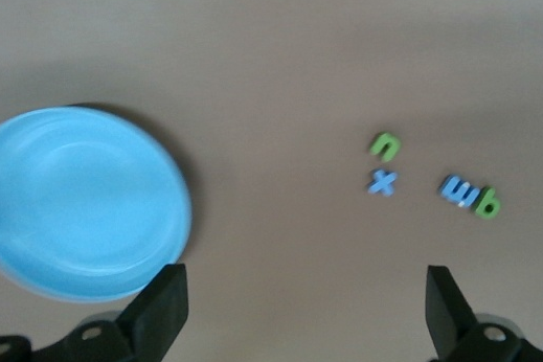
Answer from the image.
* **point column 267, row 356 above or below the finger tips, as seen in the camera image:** below
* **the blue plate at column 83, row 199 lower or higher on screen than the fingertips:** higher
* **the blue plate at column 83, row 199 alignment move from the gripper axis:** left by 23.4 cm and down by 2.1 cm
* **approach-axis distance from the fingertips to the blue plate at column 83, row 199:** 22.9 cm
